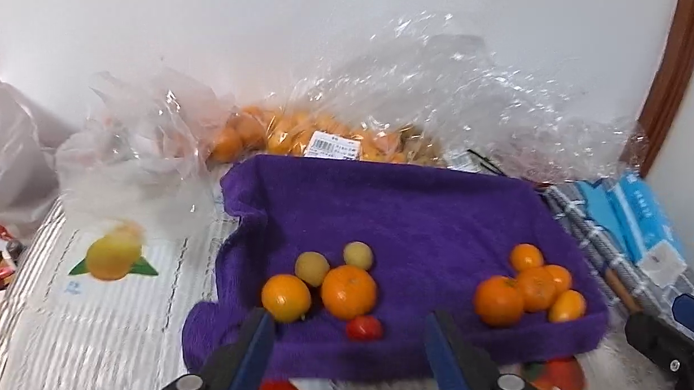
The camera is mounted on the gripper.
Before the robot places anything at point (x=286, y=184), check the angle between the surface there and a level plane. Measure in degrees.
39
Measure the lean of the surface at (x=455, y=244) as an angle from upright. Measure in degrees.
88
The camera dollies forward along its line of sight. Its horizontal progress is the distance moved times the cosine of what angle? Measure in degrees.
37
